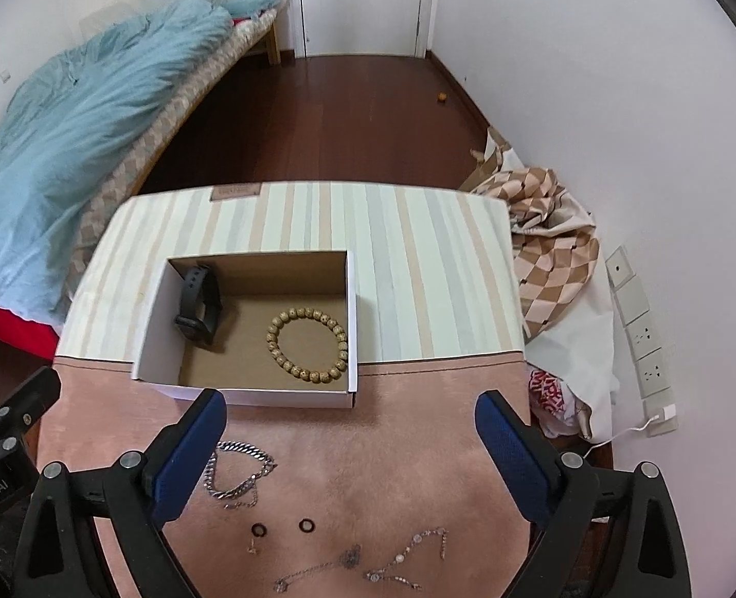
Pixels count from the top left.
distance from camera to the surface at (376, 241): 14.3 in
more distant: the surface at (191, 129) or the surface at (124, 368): the surface at (191, 129)
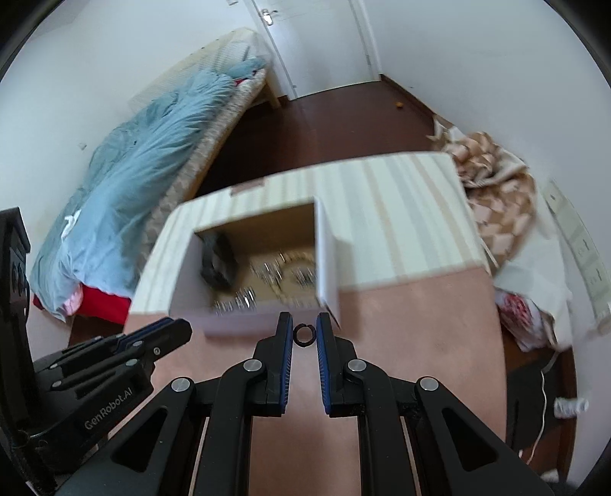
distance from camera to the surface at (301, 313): 7.8 in
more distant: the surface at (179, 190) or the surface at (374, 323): the surface at (179, 190)
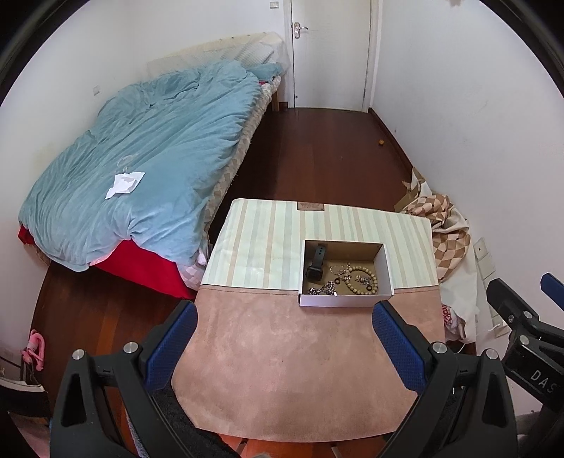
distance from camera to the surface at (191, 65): 57.7 in
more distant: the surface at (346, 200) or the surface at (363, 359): the surface at (346, 200)
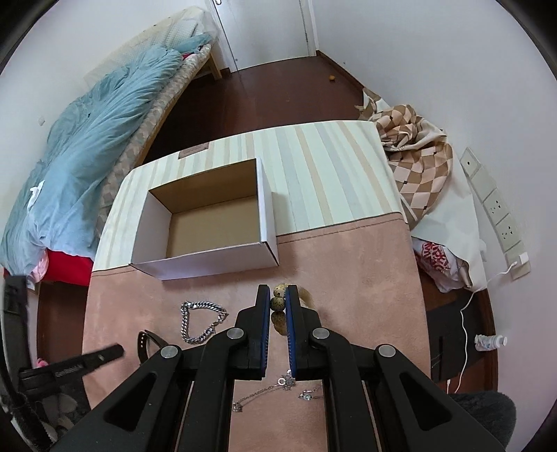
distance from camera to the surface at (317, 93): 49.2 in
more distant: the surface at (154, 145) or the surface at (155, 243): the surface at (154, 145)
